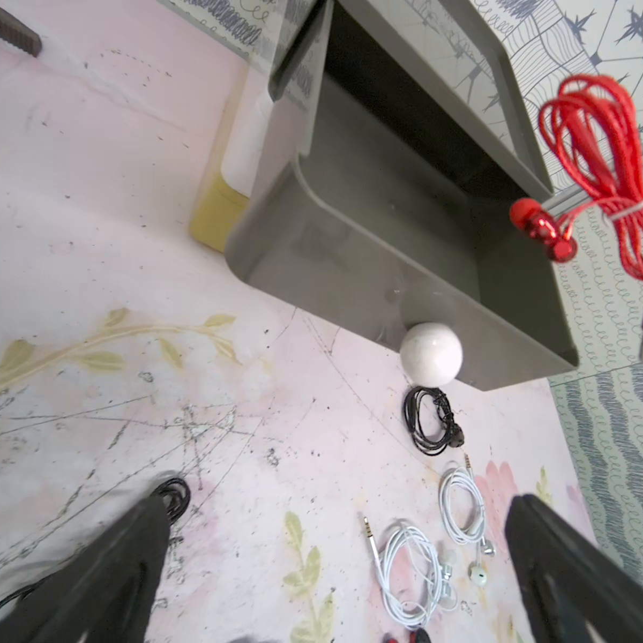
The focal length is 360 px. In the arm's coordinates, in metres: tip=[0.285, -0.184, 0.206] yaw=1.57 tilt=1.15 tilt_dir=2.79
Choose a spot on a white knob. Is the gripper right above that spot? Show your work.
White knob: pixel (432, 349)
Where the gripper would land: (153, 540)
Gap right in the image: about 0.058 m
Gap up in the image: about 0.066 m
Image right, in the arm's axes = (cos(yaw), sin(yaw)) = (cos(1.57), sin(1.57)) = (0.001, 1.000)
Image up, in the arm's axes = (-sin(yaw), cos(yaw)) = (-1.000, 0.001)
Move = gap right * image right + gap up * image up = 0.058 * (0.001, 1.000) + 0.066 * (-1.000, 0.001) = (-0.066, 0.058) m
Goal = tip + move = (0.285, -0.184) + (-0.066, 0.058) = (0.219, -0.126) m
Length of the move = sqrt((-0.066)^2 + 0.058^2) = 0.088 m
Lined up (within 0.02 m)? 0.088 >= 0.02, so no
